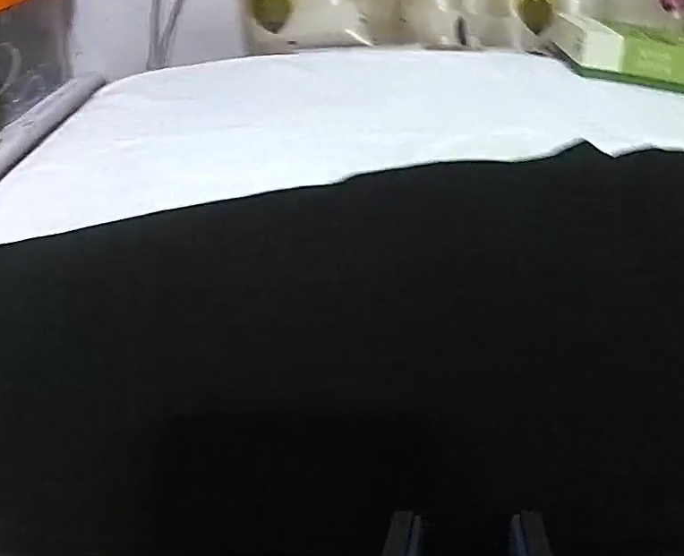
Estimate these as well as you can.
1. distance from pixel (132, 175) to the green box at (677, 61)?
Approx. 47.0 cm.
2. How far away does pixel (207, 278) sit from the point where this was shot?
Approx. 20.9 cm.
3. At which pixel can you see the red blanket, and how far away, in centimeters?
There isn't a red blanket in this view.
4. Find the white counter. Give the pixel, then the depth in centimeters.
(327, 126), 35.3 cm
